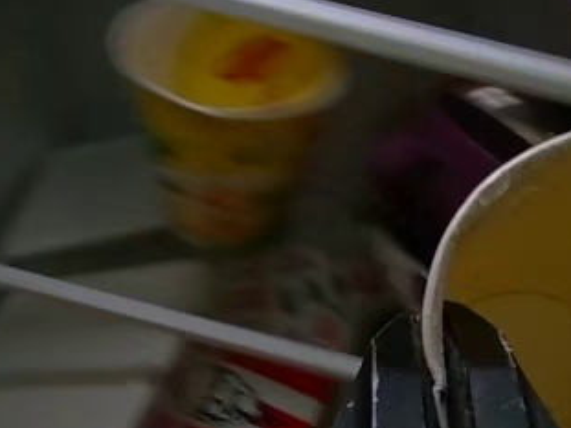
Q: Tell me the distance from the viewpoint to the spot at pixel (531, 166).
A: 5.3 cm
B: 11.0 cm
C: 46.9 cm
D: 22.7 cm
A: B
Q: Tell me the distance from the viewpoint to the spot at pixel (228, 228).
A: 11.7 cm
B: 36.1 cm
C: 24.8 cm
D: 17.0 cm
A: B
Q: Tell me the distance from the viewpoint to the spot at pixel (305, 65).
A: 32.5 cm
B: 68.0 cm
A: A
